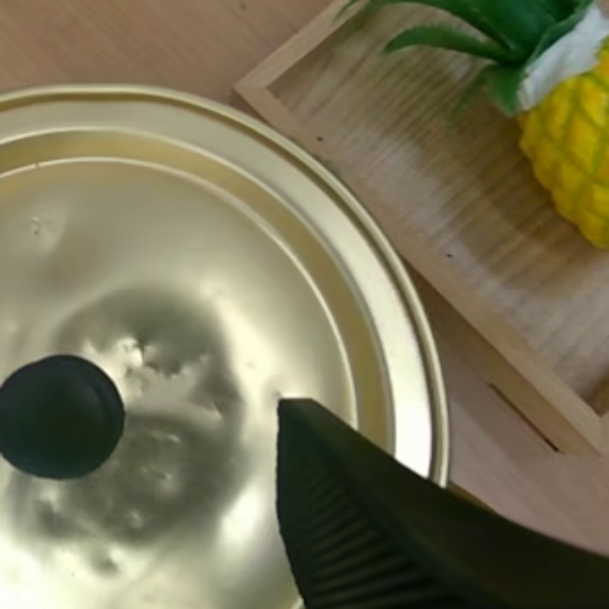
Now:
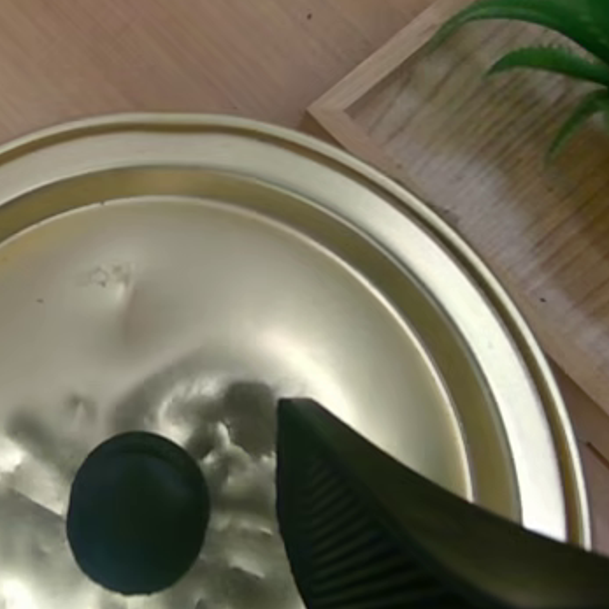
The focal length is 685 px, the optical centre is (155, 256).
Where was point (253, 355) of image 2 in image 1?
[168, 291]
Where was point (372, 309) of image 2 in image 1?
[271, 250]
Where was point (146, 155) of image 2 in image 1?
[74, 120]
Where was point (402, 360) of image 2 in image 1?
[296, 293]
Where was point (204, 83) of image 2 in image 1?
[147, 68]
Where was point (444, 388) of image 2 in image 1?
[332, 316]
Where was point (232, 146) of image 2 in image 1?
[149, 112]
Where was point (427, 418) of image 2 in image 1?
[317, 342]
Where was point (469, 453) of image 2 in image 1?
[353, 371]
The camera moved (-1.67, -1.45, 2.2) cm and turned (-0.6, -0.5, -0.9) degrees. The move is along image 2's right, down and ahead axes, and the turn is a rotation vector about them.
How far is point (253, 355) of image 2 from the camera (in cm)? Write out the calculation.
Same point in image 1: (168, 291)
Lens distortion: small
Corrected for the turn = (168, 291) rotated by (0.6, 0.5, 0.9) degrees = (173, 284)
Parallax in x = 173 - 253 = -80 px
Pixels from centre = 173 - 155 = 18 px
Depth = (focal length × move right - pixels from centre × move ahead) / parallax = (685 × (-1.67) - 18 × 2.2) / (-80) = (-1143.95 - 39.6) / (-80) = -1183.55 / (-80) = 14.8 cm
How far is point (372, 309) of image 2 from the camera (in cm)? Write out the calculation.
Same point in image 1: (271, 250)
Lens distortion: small
Corrected for the turn = (271, 250) rotated by (0.6, 0.5, 0.9) degrees = (277, 245)
Parallax in x = 277 - 372 = -95 px
Pixels from centre = 277 - 155 = 122 px
Depth = (focal length × move right - pixels from centre × move ahead) / parallax = (685 × (-1.67) - 122 × 2.2) / (-95) = (-1143.95 - 268.4) / (-95) = -1412.35 / (-95) = 14.9 cm
